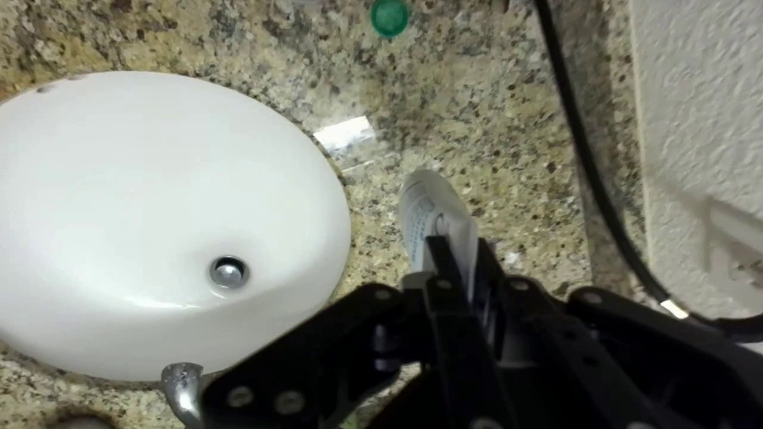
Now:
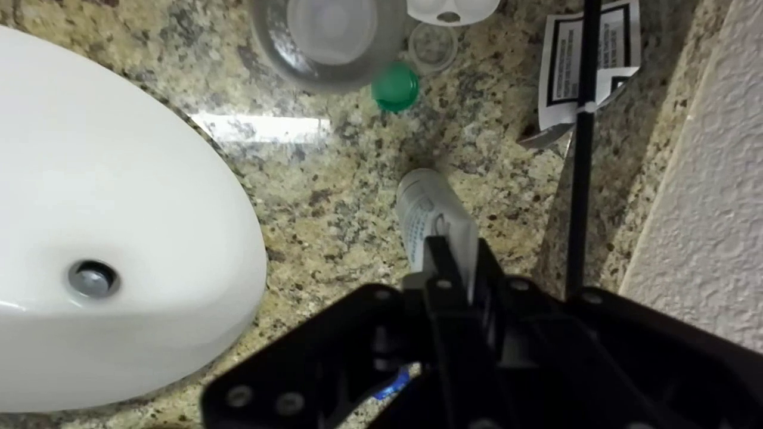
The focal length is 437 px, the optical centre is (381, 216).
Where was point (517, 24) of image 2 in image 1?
out of view
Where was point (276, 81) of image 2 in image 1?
[298, 38]
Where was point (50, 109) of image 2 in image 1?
[159, 120]
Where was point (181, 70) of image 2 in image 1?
[231, 56]
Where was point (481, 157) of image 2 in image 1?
[479, 37]
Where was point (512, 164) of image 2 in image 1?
[508, 33]
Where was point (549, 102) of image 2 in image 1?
out of view
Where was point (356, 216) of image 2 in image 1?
[396, 126]
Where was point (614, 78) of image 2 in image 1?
out of view
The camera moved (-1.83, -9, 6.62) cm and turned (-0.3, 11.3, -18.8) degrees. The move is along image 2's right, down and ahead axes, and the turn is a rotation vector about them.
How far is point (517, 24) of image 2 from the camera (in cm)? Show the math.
Match in image 1: out of view, so can't triangulate
Depth ≈ 28.4 cm
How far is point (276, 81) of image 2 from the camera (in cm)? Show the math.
Match in image 1: (298, 38)
Lens distortion: small
Without the rotation = (298, 38) rotated by (0.3, -11.3, 18.8) degrees = (272, -5)
Parallax in y = -5 - 81 = -86 px
Pixels from centre = -5 - 216 = -221 px
Depth = (focal length * move down - pixels from centre * move ahead) / parallax = (437 * (-9) - (-221) * 6.62) / (-86) = (-3933 - (-1463.02)) / (-86) = -2469.98 / (-86) = 28.7 cm
